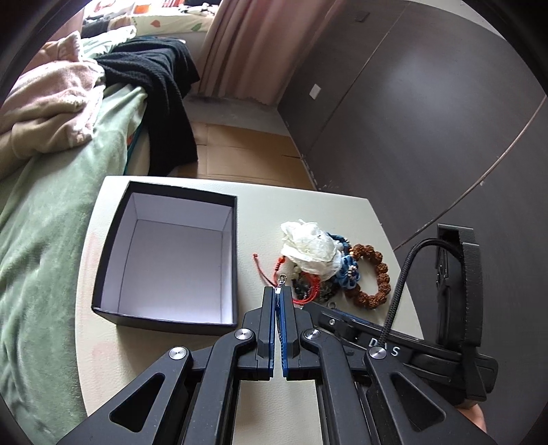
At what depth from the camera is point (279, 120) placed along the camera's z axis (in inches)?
55.11

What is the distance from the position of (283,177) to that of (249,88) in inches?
32.93

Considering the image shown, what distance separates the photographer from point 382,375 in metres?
0.053

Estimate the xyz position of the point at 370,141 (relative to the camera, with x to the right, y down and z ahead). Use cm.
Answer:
(39.2, -40.1, 74.4)

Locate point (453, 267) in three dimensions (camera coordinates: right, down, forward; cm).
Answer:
(12.3, 2.1, 10.6)

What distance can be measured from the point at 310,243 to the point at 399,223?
583 mm

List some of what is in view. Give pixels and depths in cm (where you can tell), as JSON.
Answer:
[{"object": "pale table", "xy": [103, 359]}, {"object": "black box", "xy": [164, 257], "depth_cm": 18.7}, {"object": "brown bead bracelet", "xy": [372, 277]}, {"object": "small silver clasp", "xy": [282, 282]}]

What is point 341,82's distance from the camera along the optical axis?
838 millimetres

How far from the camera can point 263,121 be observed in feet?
4.275

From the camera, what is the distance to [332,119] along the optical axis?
93.9 cm

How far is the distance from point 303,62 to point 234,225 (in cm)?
156.3

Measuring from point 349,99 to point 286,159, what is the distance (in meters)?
0.492

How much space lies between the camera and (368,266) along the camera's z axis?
0.289 metres

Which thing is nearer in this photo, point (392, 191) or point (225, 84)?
point (392, 191)

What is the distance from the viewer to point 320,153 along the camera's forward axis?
1.049 meters

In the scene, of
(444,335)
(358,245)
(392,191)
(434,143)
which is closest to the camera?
(444,335)

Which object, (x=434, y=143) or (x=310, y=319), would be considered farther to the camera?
(x=434, y=143)

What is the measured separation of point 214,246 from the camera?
21.4 centimetres
